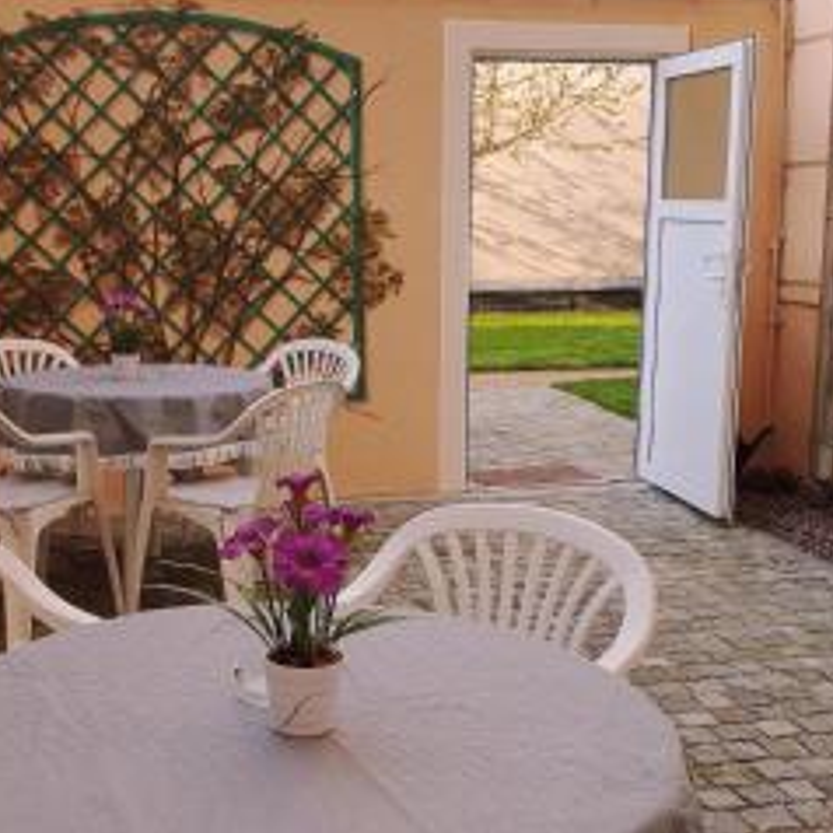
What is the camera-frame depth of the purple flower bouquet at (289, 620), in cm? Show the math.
Opposite edges: (296, 473), (299, 737)
Physical size parallel to the image plane ≈ 29.6 cm
Apparent size = √((299 - 296)² + (737 - 473)²) = 264 px
Focal length ≈ 1240 px
Depth = focal length · physical size / apparent size = 1240 · 29.6 / 264 = 139.0 cm
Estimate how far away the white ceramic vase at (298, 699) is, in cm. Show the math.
Opposite edges: (303, 667), (303, 738)
Physical size parallel to the image plane ≈ 8.1 cm
Apparent size = 738 - 667 = 71 px
Depth = focal length · physical size / apparent size = 1240 · 8.1 / 71 = 141.5 cm
